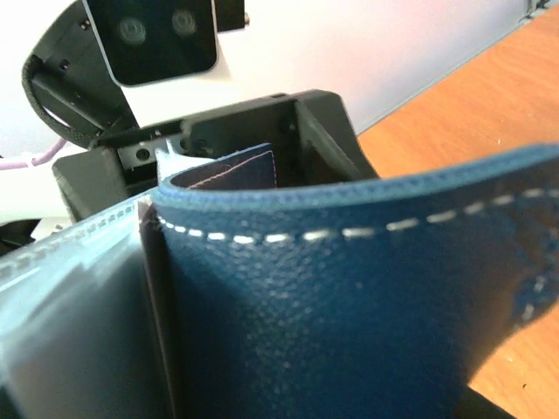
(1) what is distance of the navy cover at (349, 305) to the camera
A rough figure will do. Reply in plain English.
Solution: 50 mm, roughly.
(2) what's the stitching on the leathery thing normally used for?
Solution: it's normally used to hold the layers of material together along the edge.
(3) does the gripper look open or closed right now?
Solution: it looks closed around part of the stitched item.
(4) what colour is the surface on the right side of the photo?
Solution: orange-brown
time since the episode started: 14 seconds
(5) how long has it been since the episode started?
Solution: it's been 14 seconds since the episode started.
